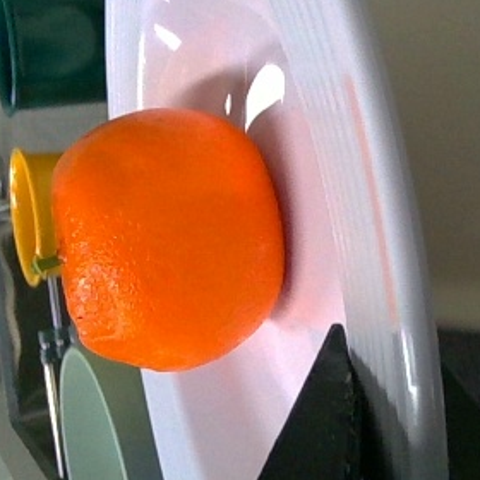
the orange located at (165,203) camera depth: 15.5 cm
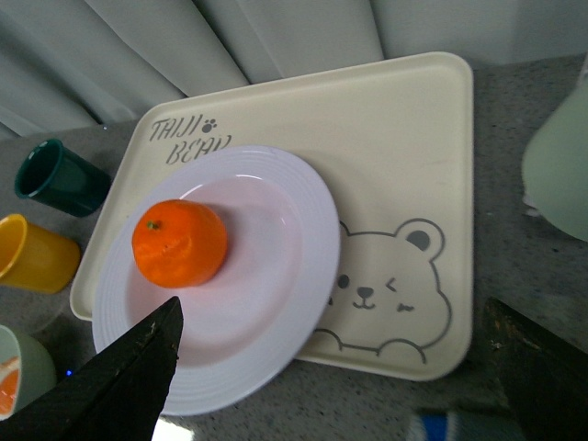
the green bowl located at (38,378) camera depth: 31.8 cm
